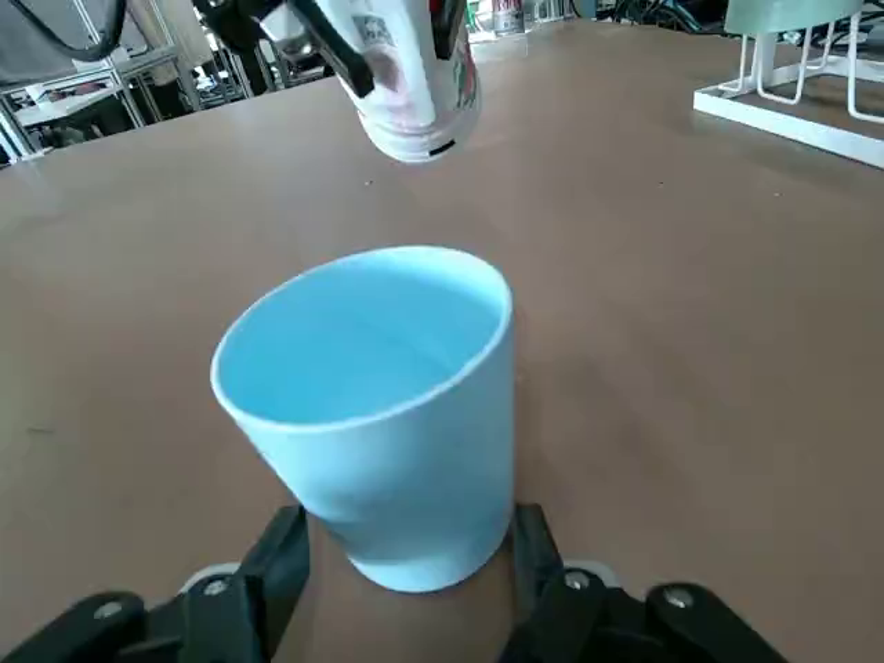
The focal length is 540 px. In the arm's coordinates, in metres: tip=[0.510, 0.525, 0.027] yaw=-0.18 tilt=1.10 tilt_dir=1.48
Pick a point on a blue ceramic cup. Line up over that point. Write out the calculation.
Blue ceramic cup: at (363, 376)
Going straight down, the gripper lands at: (430, 565)
Error right in the picture ≈ -0.012 m
Error up in the picture ≈ 0.036 m
Picture right, in the arm's axes = (cos(yaw), sin(yaw)) = (cos(-0.18), sin(-0.18)) = (0.984, -0.179)
Picture up, in the arm's axes = (-sin(yaw), cos(yaw)) = (0.179, 0.984)
Move = error right × picture right + error up × picture up = -0.012 × (0.984, -0.179) + 0.036 × (0.179, 0.984) = (-0.005, 0.038) m
Goal = tip + move = (0.510, 0.525) + (-0.005, 0.038) = (0.505, 0.563) m
Distance to move = √((-0.005)² + 0.038²) = 0.038 m
Lined up before the move (within 0.02 m)? 0.038 ≥ 0.02, so no
